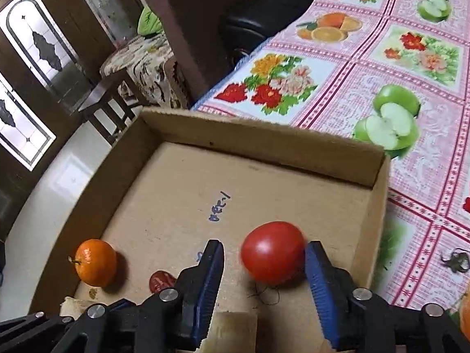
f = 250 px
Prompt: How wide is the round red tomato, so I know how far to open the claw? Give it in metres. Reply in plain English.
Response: Looks like 0.035 metres.

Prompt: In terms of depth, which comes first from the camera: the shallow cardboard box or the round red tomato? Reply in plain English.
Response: It's the round red tomato.

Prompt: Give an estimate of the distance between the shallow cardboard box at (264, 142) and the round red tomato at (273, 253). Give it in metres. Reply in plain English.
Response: Around 0.076 metres, point to point.

